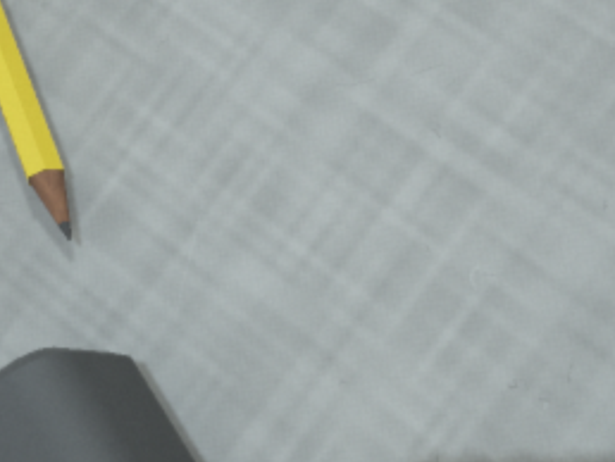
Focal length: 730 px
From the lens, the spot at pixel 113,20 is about 0.188 m away.
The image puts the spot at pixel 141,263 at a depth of 0.173 m.
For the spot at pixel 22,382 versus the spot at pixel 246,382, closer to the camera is the spot at pixel 22,382.
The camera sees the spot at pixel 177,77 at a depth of 0.181 m.
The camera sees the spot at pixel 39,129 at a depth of 0.178 m.
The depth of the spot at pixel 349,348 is 0.158 m.
